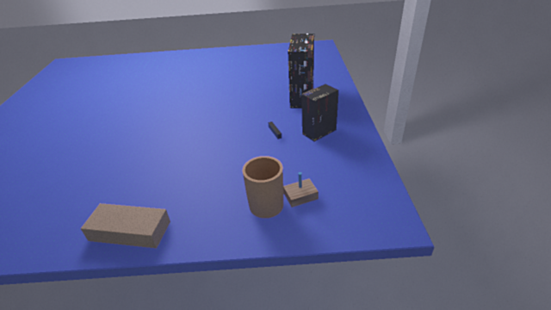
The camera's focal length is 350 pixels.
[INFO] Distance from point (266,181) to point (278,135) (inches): 11.5
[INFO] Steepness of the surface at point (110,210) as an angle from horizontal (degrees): 0
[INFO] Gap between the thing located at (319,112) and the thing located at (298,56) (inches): 3.4
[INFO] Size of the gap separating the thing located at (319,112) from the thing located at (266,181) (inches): 8.3
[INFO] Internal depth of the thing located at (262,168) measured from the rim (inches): 3.9
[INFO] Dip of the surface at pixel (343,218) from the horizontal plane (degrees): 0
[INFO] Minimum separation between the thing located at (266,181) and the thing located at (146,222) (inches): 6.3
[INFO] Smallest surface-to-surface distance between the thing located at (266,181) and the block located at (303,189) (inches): 0.4
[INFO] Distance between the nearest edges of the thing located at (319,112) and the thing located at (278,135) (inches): 2.2
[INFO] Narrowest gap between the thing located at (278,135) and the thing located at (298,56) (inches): 4.1
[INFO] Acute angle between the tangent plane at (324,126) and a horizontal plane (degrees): 90
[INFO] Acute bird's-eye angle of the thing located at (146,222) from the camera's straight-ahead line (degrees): 78
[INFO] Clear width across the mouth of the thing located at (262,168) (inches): 2.7
